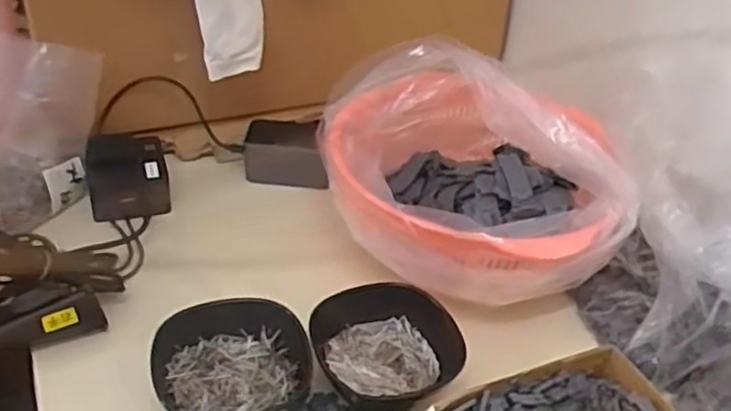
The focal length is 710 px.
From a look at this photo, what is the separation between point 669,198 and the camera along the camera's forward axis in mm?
500

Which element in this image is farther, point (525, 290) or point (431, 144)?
point (431, 144)

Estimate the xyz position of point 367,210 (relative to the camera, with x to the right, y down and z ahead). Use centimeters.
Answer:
(0.2, 0.4, 55.6)

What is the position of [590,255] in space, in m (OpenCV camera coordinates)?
(0.169, 0.038, 0.536)

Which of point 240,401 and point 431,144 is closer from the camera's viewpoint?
point 240,401

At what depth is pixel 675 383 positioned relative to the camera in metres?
0.537

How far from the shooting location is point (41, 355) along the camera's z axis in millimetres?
535

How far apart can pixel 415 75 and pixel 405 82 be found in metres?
0.014

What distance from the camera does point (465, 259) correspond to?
528 millimetres

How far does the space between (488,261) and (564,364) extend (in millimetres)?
92

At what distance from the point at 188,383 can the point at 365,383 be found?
4.88 inches

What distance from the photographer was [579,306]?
619 mm

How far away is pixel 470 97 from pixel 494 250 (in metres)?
0.220

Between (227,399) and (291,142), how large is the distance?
0.300 metres

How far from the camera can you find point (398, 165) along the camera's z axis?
70.8 centimetres

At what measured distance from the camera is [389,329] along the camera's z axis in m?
0.558

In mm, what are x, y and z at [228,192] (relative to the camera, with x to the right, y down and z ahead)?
(-141, -14, 731)

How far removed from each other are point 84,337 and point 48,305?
3.9cm

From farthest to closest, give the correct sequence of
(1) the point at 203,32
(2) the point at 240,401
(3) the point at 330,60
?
(3) the point at 330,60, (1) the point at 203,32, (2) the point at 240,401

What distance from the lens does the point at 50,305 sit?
0.532m

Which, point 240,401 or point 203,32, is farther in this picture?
point 203,32

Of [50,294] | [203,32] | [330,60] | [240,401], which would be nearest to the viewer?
[240,401]

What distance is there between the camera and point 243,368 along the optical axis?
1.679 feet
